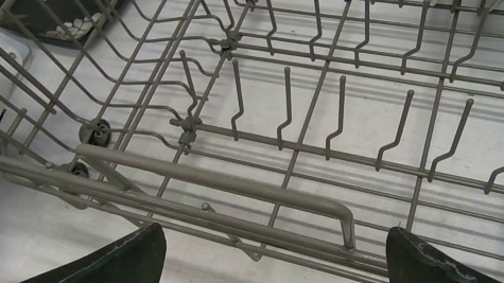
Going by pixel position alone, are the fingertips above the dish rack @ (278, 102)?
no

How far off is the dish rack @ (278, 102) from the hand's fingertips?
30.4 cm

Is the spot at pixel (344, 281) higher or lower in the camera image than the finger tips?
lower

